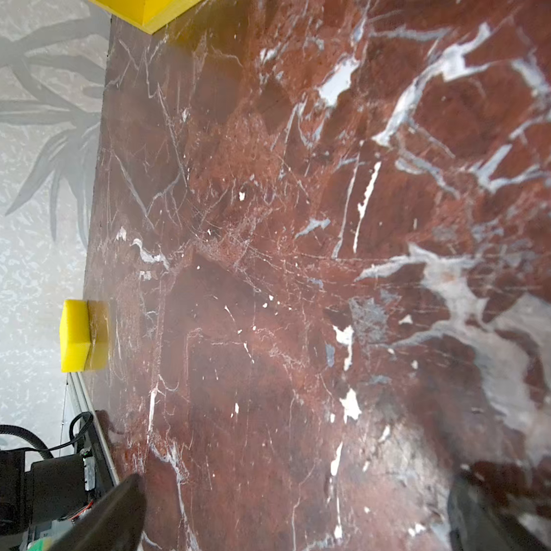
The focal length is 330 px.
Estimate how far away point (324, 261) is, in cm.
14.2
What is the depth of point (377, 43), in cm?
12.7
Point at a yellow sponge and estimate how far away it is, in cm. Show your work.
Pixel: (76, 334)
Edges: (75, 300), (75, 371)
Apparent size = 371 - 300 = 71 px
Real size ≈ 10.5 cm
Distance = focal length * real size / apparent size = 330 * 10.5 / 71 = 48.8 cm
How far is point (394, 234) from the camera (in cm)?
11.7
